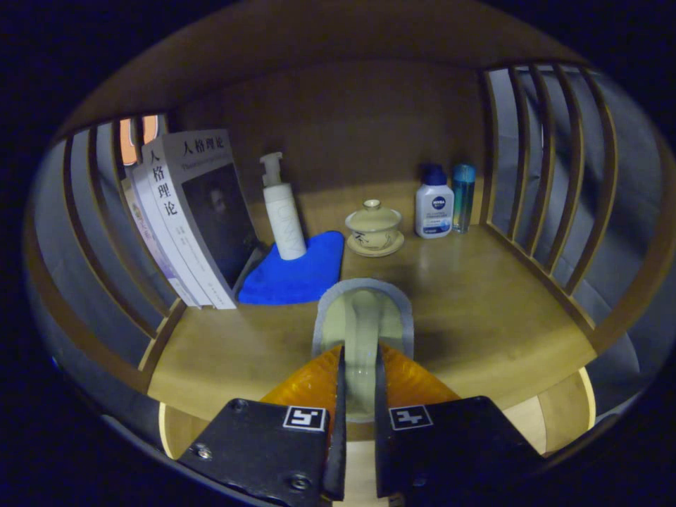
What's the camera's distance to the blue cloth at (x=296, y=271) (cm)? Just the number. 29.4
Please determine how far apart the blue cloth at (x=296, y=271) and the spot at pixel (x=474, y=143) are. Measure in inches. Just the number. 14.2
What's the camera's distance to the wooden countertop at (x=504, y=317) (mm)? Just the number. 184
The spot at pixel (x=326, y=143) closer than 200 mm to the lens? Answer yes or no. no
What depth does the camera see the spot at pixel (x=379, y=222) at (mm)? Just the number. 297
